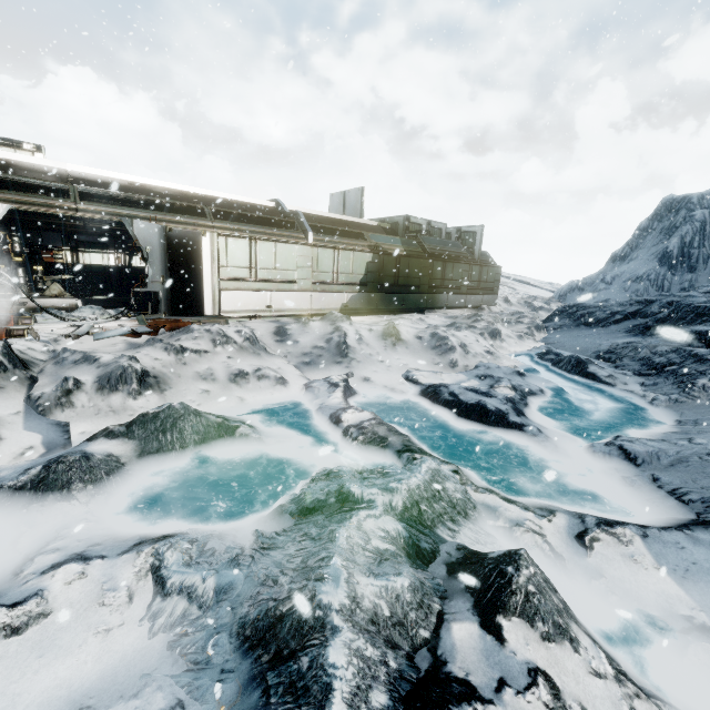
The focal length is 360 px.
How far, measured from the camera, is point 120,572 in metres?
3.14

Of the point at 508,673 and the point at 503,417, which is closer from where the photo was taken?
the point at 508,673

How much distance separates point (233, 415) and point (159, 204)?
12206mm

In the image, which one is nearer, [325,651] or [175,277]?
[325,651]

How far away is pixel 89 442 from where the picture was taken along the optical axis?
208 inches

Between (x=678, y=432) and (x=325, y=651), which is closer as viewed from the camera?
(x=325, y=651)

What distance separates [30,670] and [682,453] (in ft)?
27.0

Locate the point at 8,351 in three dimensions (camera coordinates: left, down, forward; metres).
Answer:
(6.17, -0.07, 6.32)

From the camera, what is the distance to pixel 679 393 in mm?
9086

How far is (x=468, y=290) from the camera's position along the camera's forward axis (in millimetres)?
21031

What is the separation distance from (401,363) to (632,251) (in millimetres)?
34940

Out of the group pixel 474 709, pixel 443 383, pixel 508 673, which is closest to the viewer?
pixel 474 709

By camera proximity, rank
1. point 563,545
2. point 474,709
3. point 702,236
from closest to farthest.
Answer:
point 474,709, point 563,545, point 702,236

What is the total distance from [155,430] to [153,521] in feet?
5.21

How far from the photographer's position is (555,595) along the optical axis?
9.45 feet

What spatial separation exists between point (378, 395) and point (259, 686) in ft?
21.5

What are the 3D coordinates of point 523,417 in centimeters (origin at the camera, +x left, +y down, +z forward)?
(-344, 128, 727)

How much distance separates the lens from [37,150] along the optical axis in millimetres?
12570

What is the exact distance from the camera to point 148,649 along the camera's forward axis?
8.65 feet

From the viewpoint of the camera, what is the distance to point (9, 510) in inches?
159

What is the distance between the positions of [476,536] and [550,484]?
2.21 meters

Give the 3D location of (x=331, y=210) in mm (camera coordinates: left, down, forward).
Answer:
(1635, -9921, 24328)

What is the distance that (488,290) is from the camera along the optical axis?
22.4 metres
